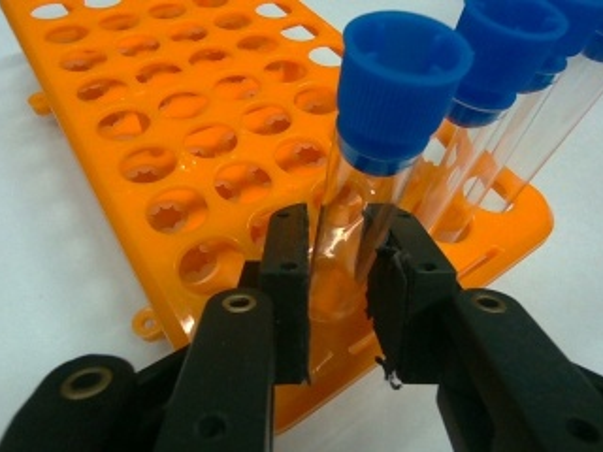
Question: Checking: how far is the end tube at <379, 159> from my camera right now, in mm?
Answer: 53

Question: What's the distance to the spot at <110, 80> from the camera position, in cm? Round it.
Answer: 16

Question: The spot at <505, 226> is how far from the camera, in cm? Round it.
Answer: 13

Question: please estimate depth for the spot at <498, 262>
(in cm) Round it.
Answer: 11

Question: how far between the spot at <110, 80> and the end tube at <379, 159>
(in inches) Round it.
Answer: 6

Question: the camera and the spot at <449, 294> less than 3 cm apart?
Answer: No.

